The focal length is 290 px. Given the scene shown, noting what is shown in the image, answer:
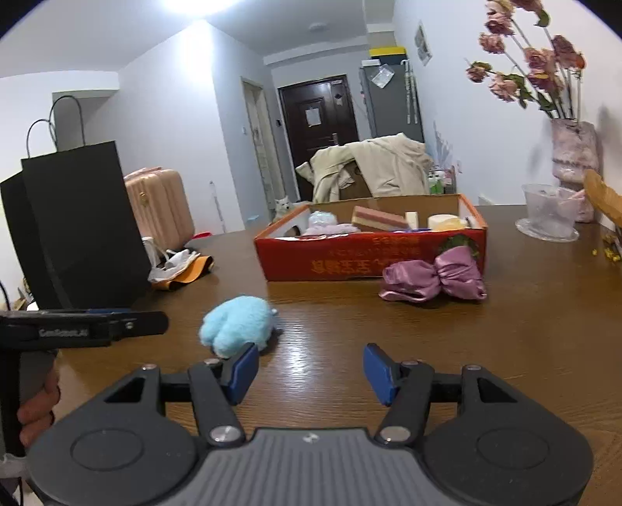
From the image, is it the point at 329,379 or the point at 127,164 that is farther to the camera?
the point at 127,164

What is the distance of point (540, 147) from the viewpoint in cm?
64.9

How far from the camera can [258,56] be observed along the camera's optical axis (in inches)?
134.68

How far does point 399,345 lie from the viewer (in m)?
0.27

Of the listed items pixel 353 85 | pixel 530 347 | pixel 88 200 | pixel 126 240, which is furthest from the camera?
pixel 353 85

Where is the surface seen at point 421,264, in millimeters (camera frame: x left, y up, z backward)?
(-120, 18, -306)

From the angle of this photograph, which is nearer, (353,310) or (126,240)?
(353,310)

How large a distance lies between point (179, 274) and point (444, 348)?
482 millimetres

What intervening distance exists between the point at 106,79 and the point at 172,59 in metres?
0.97

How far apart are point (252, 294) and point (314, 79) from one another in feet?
15.56

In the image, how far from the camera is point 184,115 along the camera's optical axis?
2.46 metres

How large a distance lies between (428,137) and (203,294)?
269.7 cm

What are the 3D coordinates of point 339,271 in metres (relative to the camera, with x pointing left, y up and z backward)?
(-0.037, 0.013, -0.399)

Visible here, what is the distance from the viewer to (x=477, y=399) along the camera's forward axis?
0.06 metres

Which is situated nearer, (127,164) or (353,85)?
(127,164)

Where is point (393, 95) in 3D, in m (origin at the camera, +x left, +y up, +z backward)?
(-0.830, 1.913, -2.463)

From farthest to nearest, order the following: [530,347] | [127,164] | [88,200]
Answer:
[127,164], [88,200], [530,347]

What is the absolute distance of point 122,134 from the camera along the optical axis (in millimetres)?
2609

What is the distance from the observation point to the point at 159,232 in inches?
25.60

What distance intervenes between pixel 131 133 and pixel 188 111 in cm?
87.8

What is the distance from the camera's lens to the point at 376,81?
7.937ft

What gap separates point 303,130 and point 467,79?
369.5cm

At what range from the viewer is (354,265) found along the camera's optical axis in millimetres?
386
